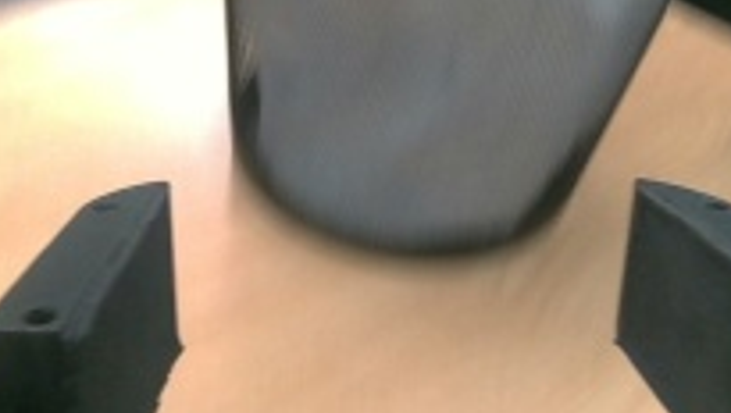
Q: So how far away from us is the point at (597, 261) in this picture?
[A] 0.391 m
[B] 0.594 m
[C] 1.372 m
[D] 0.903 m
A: A
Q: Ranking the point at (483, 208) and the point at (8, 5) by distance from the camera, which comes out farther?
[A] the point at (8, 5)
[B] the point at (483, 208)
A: A
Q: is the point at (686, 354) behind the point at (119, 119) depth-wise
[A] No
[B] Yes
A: A
